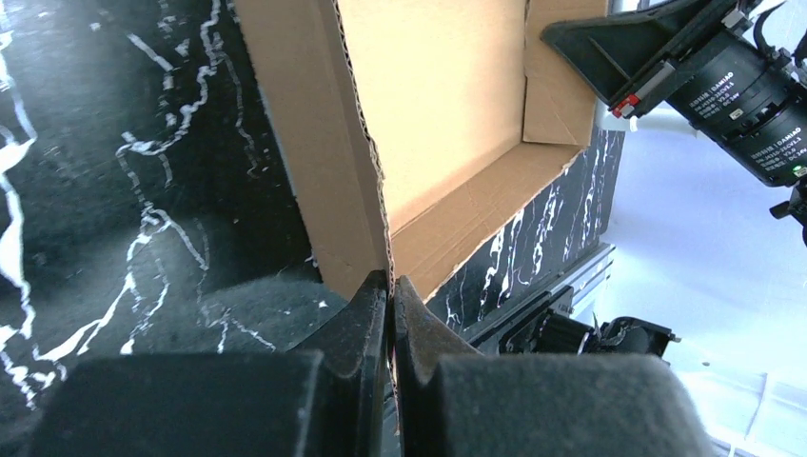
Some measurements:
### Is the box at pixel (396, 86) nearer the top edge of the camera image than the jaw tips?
yes

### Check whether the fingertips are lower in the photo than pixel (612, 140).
yes

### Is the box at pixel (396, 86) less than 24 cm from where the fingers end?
yes

